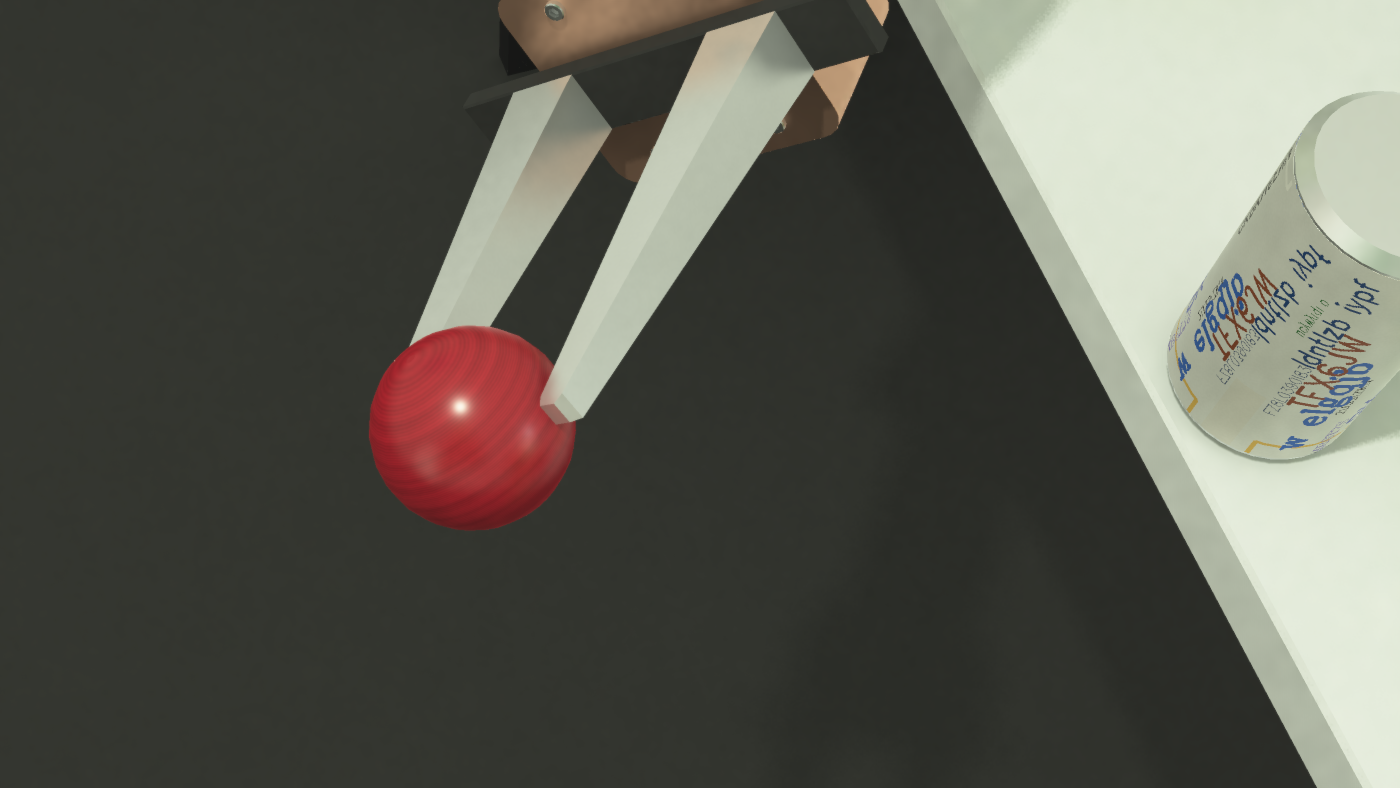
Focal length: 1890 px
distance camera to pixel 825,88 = 16.7 in.
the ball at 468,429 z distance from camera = 13.7 in.
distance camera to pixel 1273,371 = 23.1 in.
